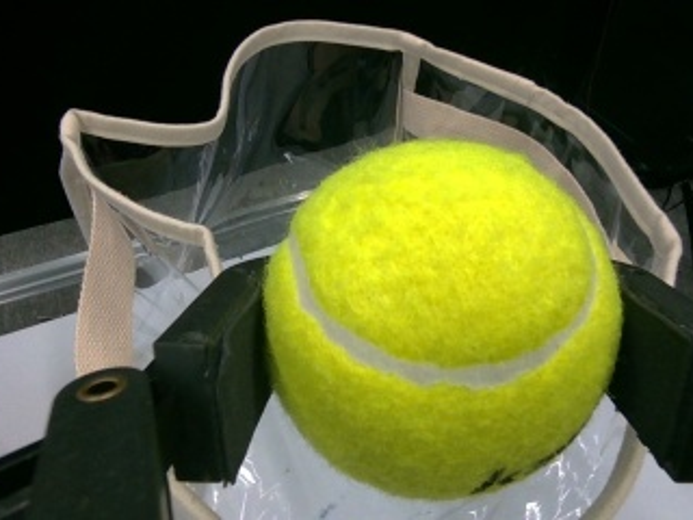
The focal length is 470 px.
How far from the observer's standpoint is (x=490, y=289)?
65mm

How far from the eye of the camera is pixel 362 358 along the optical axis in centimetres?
6.8

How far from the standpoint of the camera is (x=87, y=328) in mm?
213

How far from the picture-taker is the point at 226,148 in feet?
0.873

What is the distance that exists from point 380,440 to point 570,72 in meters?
1.492

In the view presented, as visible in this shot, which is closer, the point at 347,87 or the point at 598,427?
the point at 347,87

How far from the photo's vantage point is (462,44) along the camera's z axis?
1151 mm

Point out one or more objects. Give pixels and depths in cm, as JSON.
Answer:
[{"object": "ball", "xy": [442, 315], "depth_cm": 6.5}]

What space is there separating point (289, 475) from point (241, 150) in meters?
0.209

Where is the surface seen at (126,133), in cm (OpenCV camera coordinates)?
(-9.7, -5.7, 21.9)

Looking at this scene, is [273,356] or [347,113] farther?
[347,113]

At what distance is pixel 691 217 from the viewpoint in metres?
1.334

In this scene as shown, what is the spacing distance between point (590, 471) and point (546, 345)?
301mm

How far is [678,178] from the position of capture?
4.662 ft

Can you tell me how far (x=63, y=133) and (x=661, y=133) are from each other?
1632 millimetres

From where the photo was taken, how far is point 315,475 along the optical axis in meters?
0.310

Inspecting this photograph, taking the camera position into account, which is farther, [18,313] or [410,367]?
[18,313]

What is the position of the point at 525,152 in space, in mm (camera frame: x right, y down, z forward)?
(103, -62, 261)
